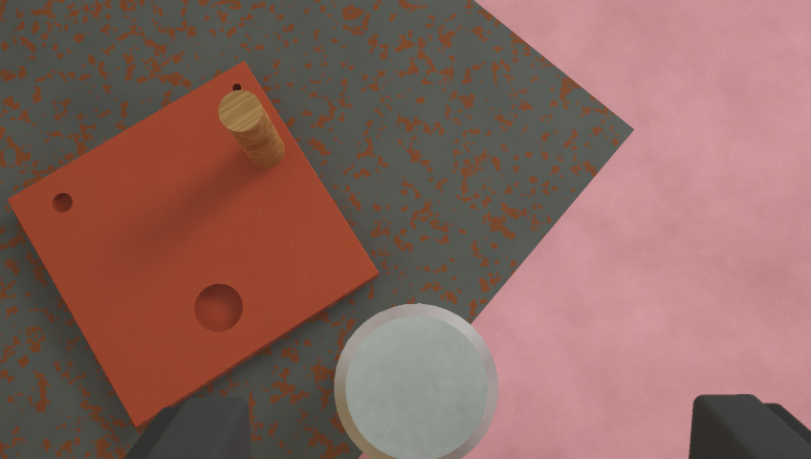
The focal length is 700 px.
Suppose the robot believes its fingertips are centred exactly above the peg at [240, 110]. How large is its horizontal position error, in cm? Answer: 13.7 centimetres
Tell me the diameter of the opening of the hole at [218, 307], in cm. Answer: 2.4 centimetres
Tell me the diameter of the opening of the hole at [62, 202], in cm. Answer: 1.0 centimetres
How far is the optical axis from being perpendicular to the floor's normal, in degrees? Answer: 81°
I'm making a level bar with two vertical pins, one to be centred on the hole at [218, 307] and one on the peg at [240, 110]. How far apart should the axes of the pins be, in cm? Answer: 8.2 centimetres
